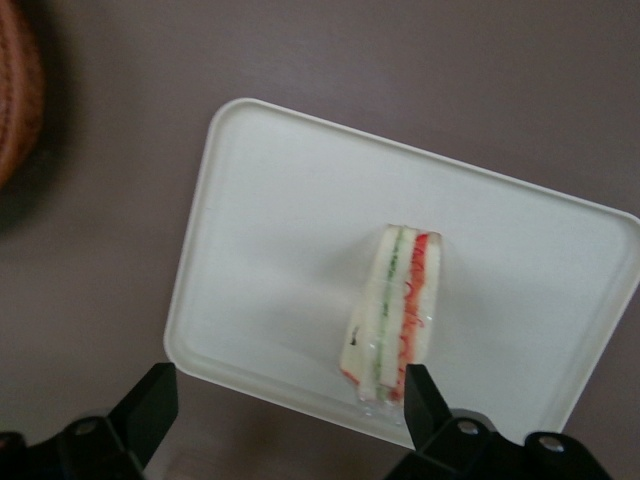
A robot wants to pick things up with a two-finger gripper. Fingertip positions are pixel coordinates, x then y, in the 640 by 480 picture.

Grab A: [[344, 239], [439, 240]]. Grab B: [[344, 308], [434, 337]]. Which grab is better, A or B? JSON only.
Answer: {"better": "B", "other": "slips"}

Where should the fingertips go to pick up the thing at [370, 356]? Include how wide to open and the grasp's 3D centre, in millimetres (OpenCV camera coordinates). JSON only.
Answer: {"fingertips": [[344, 301], [439, 326]], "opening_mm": 81, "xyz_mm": [58, 57, 323]}

